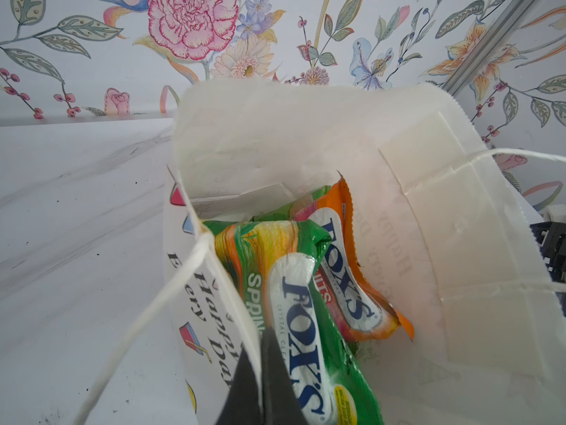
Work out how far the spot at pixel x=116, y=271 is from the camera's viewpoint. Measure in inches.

12.3

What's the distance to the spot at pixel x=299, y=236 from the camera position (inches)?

5.8

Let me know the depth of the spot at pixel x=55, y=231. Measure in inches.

12.4

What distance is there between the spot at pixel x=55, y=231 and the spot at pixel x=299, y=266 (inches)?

15.2

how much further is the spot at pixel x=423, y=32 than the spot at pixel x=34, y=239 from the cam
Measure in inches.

12.1

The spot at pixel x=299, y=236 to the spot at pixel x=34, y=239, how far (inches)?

15.5

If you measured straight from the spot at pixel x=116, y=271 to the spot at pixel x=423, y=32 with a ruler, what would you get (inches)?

32.2

